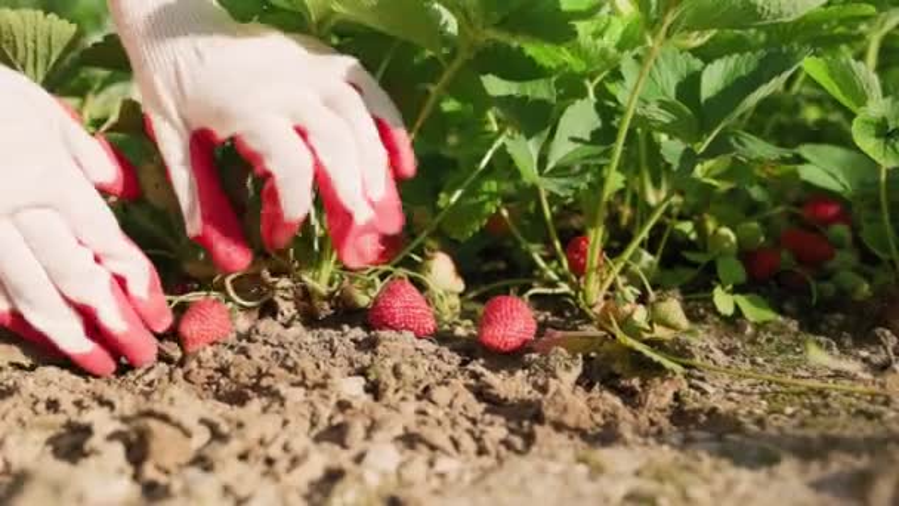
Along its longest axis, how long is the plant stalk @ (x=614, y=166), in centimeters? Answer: About 15.1 centimeters
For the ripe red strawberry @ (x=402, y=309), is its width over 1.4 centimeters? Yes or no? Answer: Yes
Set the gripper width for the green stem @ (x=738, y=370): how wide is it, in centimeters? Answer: About 0.3 centimeters
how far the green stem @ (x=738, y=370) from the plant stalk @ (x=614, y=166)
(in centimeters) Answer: About 11.8 centimeters
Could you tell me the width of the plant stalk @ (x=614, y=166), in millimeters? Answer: About 4 millimeters
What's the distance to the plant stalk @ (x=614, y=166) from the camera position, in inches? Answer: About 37.9 inches
